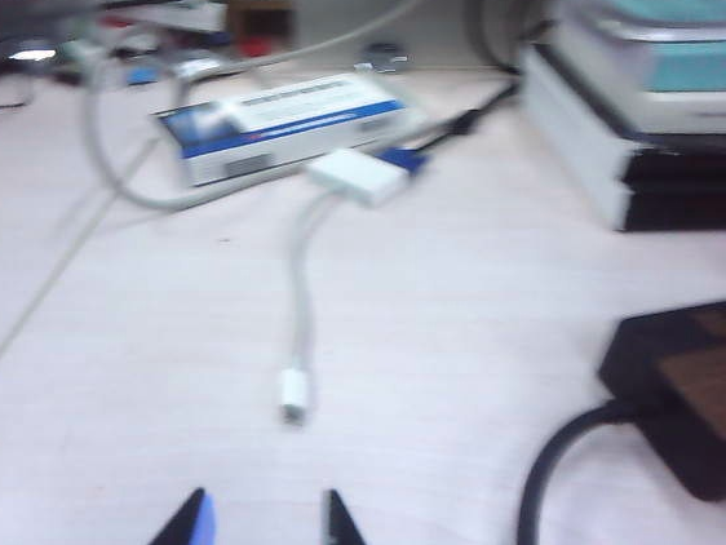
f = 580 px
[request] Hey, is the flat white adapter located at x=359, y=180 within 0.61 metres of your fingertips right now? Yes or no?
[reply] yes
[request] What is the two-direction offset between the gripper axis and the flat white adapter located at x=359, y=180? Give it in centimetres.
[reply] right 3 centimetres; down 6 centimetres
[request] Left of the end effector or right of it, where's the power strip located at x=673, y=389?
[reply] right
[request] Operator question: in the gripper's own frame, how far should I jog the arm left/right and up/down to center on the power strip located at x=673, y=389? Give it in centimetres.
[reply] right 14 centimetres; down 7 centimetres
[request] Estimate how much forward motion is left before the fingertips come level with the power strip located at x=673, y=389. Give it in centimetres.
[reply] 11 centimetres
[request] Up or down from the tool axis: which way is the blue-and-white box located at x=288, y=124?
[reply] down
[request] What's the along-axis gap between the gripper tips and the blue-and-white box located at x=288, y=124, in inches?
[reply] 15 inches
